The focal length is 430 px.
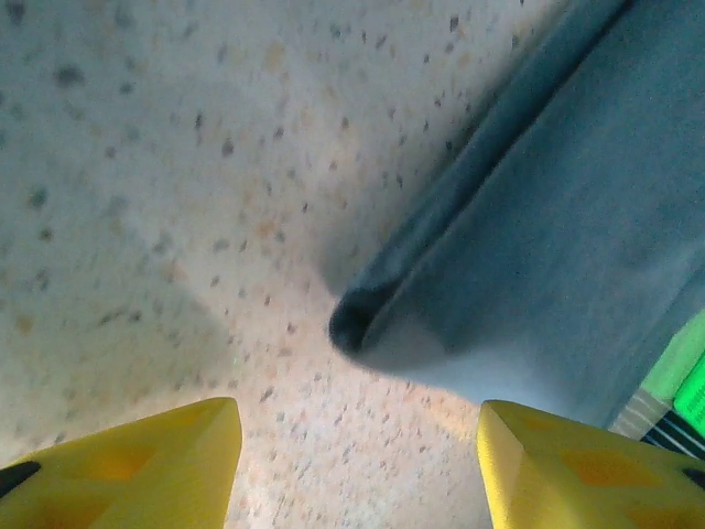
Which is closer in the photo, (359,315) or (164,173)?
(164,173)

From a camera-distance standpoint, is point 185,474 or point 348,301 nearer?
point 185,474

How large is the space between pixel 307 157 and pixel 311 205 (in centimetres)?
1.1

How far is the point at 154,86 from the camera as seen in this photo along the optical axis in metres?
0.06

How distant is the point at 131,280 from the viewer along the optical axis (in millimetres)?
76

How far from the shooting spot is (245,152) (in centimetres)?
7.5

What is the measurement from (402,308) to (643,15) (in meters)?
0.09

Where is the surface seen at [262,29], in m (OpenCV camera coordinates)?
(-0.014, -0.036, 0.066)

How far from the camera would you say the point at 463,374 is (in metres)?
0.14

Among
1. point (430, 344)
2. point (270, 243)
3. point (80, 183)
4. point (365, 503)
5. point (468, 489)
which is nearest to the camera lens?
point (80, 183)

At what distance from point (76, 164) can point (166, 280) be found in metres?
0.03

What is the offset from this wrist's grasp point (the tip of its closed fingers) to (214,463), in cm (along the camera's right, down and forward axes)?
(-2.7, 0.3, -1.4)

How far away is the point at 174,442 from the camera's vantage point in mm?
70

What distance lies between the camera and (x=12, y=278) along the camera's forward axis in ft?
0.21

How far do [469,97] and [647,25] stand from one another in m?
0.05

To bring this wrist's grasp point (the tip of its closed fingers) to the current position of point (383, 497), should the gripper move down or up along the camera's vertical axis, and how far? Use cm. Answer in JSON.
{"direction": "down", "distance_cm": 7.1}

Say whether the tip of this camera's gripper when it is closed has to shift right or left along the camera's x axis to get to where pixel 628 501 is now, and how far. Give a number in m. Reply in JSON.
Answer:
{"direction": "right", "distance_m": 0.036}

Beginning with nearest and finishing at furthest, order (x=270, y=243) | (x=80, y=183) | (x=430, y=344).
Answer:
(x=80, y=183), (x=270, y=243), (x=430, y=344)

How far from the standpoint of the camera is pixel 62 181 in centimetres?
6.2

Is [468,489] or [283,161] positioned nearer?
[283,161]

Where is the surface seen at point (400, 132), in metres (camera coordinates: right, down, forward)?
(0.010, -0.028, 0.090)

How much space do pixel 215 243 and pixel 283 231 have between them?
1.4 cm

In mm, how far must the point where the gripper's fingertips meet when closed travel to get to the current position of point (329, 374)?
30

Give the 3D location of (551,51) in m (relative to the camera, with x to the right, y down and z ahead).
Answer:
(0.046, -0.049, 0.098)

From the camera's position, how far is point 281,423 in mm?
122

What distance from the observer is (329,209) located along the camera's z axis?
0.300 ft
